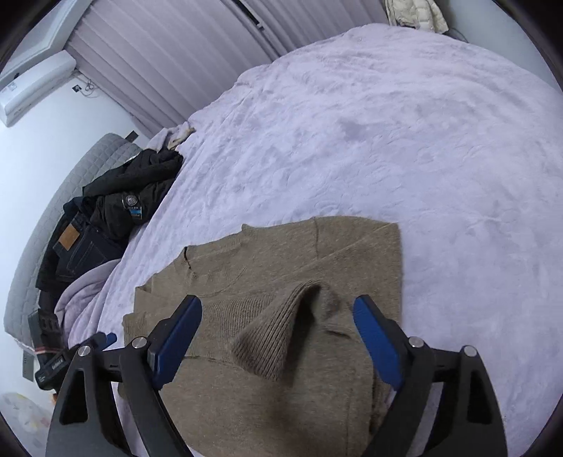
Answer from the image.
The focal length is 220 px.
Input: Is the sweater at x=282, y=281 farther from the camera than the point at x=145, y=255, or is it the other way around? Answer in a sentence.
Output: From the camera's viewpoint, the farther of the sweater at x=282, y=281 and the point at x=145, y=255 is the point at x=145, y=255.
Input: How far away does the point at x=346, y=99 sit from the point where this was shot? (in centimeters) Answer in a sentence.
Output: The point at x=346, y=99 sits 31.2 cm from the camera.
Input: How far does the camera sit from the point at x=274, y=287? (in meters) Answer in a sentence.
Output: Looking through the camera, the point at x=274, y=287 is about 0.205 m away.
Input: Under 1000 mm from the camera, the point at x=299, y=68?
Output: Yes
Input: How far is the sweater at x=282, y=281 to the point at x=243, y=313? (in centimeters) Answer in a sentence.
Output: The distance of the sweater at x=282, y=281 from the point at x=243, y=313 is about 5.1 cm.
